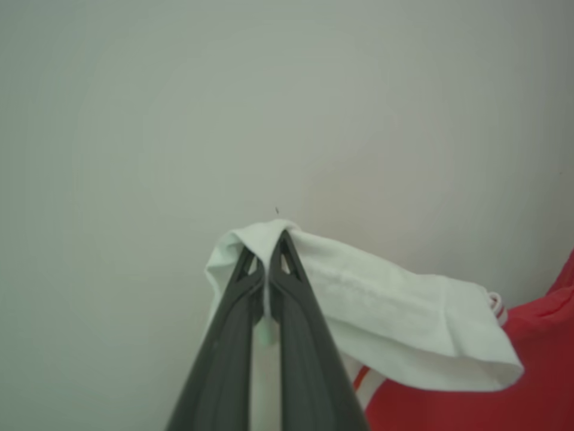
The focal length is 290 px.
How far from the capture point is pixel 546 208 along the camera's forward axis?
53.1cm

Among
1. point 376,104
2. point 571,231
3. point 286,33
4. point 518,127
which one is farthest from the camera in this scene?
point 571,231

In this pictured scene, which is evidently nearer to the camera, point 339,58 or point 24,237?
point 24,237

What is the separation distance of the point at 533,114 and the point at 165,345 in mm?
632

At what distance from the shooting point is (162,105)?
294 mm

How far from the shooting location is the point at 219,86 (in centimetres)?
30.9

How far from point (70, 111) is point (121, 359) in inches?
11.16

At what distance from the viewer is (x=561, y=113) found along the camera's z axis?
1.600 ft

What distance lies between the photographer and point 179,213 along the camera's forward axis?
321mm

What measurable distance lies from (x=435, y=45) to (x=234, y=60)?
0.274m

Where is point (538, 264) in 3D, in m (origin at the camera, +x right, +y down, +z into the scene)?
(0.461, 0.091, 0.563)

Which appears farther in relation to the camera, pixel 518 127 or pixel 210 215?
pixel 518 127

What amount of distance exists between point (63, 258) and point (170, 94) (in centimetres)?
20.7

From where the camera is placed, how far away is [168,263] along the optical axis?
0.327 m

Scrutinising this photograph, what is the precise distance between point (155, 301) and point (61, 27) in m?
0.292

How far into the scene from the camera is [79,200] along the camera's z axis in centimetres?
28.2

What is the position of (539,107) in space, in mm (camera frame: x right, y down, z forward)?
(398, -170, 472)

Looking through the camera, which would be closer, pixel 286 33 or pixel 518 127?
pixel 286 33

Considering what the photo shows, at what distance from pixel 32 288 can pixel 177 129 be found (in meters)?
0.230

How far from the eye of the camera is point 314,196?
1.229 feet

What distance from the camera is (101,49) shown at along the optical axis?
0.251m

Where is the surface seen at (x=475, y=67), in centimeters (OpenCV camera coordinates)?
(26.5, -20.8, 42.0)

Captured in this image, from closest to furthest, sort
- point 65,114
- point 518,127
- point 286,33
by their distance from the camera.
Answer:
point 65,114, point 286,33, point 518,127
